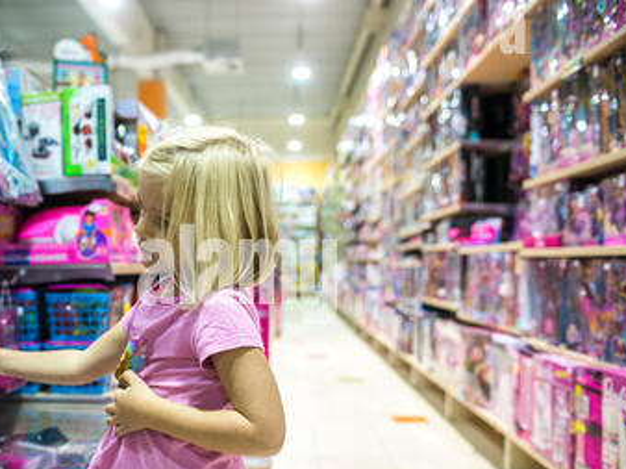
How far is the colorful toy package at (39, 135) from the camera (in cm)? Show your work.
Edge pixels: (41, 91), (42, 180)
Real size: about 25.7 cm
Size in pixels = sqrt((42 - 41)^2 + (180 - 91)^2) = 89 px
Focal length: about 530 px
Depth = focal length * real size / size in pixels = 530 * 25.7 / 89 = 153.0 cm
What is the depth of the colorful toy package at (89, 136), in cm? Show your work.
Edge pixels: (85, 86), (89, 174)
Real size: about 26.2 cm
Size in pixels = sqrt((89 - 85)^2 + (174 - 86)^2) = 88 px
Depth = focal length * real size / size in pixels = 530 * 26.2 / 88 = 157.8 cm
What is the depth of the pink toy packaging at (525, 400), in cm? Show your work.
Edge pixels: (525, 350), (523, 438)
Real size: about 33.0 cm
Size in pixels = sqrt((525 - 523)^2 + (438 - 350)^2) = 88 px
Depth = focal length * real size / size in pixels = 530 * 33.0 / 88 = 198.8 cm
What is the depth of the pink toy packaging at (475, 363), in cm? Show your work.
Edge pixels: (477, 328), (476, 404)
Real size: about 37.3 cm
Size in pixels = sqrt((477 - 476)^2 + (404 - 328)^2) = 76 px
Depth = focal length * real size / size in pixels = 530 * 37.3 / 76 = 260.1 cm
